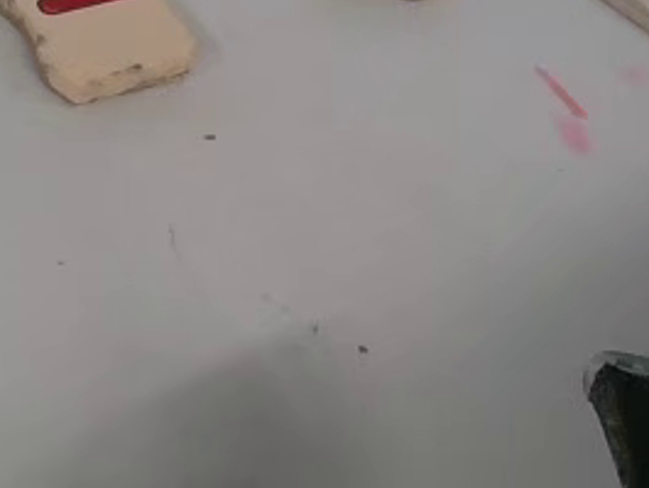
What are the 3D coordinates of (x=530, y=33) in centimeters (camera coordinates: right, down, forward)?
(4.3, -4.5, 21.6)

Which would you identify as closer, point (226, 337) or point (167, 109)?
point (226, 337)

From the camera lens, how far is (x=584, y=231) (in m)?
0.186

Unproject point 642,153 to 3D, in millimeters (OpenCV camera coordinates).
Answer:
(63, -18, 206)

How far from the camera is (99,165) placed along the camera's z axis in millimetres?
154

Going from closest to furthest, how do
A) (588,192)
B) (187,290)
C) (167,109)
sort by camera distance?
1. (187,290)
2. (167,109)
3. (588,192)

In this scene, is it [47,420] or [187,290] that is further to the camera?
[187,290]

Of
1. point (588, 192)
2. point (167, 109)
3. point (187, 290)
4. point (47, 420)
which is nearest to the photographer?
point (47, 420)

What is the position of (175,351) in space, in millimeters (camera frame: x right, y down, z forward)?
(-22, 16, 138)

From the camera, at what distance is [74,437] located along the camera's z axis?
0.410 feet

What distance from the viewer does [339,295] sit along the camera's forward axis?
6.13 inches

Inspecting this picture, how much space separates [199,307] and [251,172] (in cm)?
3.0

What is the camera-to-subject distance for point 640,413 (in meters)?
0.098

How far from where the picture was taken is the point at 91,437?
0.413 feet

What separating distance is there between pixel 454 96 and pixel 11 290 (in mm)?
99

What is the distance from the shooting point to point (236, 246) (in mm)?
154

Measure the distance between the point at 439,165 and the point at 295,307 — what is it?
4.7 centimetres

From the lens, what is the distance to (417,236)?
0.556 feet

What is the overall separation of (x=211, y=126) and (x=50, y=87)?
0.028 m

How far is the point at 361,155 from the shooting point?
0.176 metres

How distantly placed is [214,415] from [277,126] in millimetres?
60

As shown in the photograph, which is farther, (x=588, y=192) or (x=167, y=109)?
(x=588, y=192)

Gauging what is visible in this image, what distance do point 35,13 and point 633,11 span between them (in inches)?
5.44
